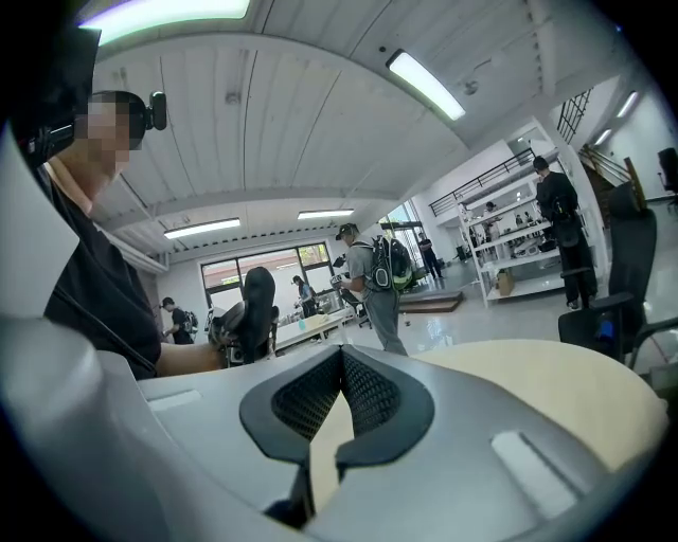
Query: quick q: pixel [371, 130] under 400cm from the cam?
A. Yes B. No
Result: A
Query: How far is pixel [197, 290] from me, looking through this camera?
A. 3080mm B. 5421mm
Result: A
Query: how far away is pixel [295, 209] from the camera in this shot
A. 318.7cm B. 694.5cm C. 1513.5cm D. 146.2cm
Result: A
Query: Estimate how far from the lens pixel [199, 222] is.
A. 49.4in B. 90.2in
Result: B
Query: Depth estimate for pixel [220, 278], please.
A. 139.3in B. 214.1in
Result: A
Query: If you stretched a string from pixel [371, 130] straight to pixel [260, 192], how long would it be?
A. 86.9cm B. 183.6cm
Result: B
